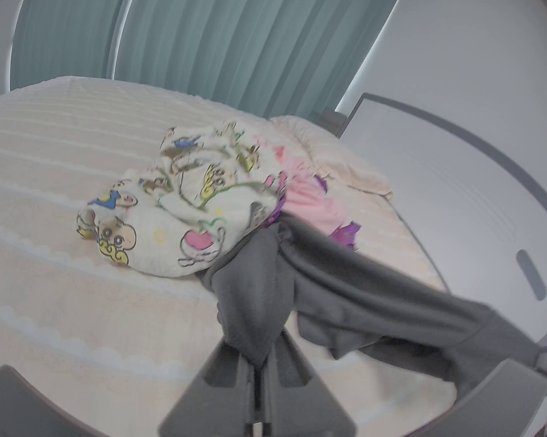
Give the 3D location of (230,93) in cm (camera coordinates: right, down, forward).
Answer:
(-30.7, -94.8, 117.7)

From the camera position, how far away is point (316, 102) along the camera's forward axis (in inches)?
53.74

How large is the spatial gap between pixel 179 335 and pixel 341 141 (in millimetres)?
1290

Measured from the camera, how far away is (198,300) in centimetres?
16.1

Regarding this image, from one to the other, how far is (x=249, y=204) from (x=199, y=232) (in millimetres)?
56

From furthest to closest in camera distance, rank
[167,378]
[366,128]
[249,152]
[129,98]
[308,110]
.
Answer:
[308,110]
[366,128]
[129,98]
[249,152]
[167,378]

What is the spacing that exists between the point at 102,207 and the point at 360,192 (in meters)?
0.776

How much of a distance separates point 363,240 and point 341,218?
0.375 ft

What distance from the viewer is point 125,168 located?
0.236 m

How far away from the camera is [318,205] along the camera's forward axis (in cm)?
31.1

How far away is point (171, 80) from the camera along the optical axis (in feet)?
3.339

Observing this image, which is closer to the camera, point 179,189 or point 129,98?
point 179,189

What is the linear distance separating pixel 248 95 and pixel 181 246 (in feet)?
4.724

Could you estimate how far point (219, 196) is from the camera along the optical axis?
175mm

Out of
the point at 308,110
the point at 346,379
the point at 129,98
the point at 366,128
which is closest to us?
the point at 346,379

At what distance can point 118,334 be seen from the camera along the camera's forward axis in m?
0.101

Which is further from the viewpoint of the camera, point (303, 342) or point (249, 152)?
point (249, 152)

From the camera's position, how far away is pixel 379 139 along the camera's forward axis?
0.841 metres

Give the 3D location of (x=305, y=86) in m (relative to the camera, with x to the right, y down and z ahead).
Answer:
(0.275, -1.052, 1.251)

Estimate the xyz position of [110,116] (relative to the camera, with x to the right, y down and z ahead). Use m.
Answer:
(-0.439, -0.288, 0.339)

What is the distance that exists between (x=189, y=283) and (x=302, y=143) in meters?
0.705

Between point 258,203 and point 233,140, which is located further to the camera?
point 233,140

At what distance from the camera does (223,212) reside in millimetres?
171
